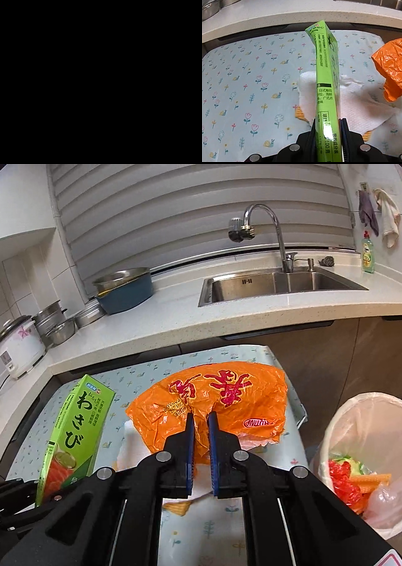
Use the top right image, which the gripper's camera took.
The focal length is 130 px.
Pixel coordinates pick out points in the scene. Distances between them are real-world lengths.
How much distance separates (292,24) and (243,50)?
0.583 ft

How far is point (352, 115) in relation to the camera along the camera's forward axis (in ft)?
0.683

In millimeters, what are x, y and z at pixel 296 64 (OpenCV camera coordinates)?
(-14, -40, 321)

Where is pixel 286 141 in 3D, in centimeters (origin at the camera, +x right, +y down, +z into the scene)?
(-2.9, 9.9, 20.7)

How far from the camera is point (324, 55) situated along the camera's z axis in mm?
103

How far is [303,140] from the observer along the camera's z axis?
84 mm

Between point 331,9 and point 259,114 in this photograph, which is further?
point 331,9

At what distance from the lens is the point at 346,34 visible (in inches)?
15.25

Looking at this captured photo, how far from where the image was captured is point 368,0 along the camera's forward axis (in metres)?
0.706

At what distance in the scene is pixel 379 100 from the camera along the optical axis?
23.0 cm

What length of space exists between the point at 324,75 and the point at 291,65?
23.3cm

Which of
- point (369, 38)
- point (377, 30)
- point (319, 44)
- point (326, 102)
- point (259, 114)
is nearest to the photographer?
point (326, 102)

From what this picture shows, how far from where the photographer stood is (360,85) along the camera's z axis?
0.845 ft

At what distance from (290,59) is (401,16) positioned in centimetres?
43.6

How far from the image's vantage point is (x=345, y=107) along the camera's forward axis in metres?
0.220

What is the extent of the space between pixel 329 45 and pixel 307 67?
0.193m

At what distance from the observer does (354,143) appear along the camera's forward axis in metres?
0.073

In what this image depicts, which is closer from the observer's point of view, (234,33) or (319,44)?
(319,44)

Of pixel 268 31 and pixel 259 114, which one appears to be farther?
pixel 268 31

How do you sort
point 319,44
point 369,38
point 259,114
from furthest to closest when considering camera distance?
point 369,38
point 259,114
point 319,44

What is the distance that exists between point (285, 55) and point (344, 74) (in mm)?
161

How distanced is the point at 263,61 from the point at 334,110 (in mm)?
298

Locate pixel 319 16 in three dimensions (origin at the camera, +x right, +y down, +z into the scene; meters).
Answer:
(0.045, -0.203, 0.386)
